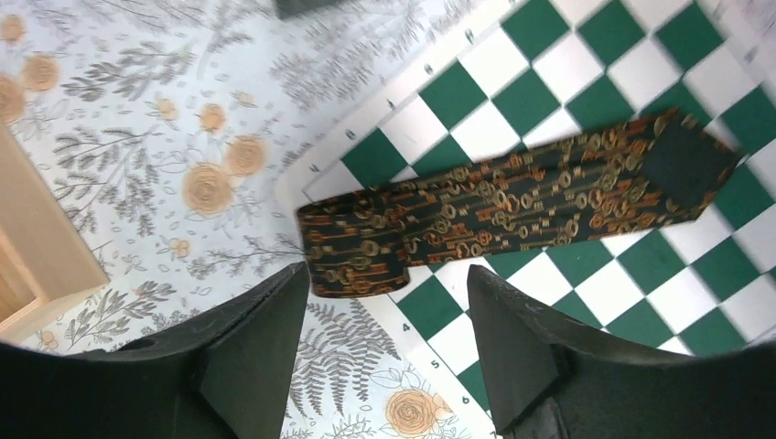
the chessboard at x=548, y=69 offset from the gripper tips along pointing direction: 0.181 m
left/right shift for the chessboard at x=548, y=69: right 0.115 m
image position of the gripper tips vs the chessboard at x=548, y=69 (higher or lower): lower
